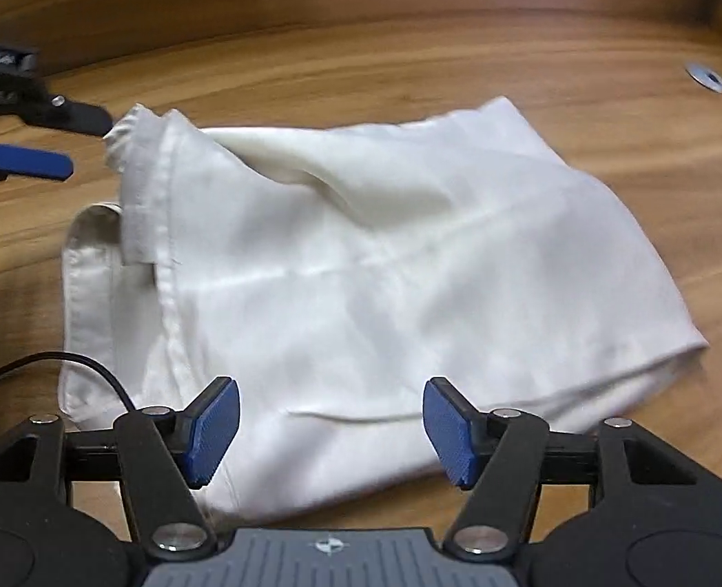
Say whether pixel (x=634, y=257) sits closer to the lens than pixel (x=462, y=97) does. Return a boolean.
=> True
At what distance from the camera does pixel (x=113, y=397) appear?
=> The estimated depth of pixel (x=113, y=397) from the camera is 24.0 cm.
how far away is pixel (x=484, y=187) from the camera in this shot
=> By my estimate, pixel (x=484, y=187) is 28.7 cm from the camera.
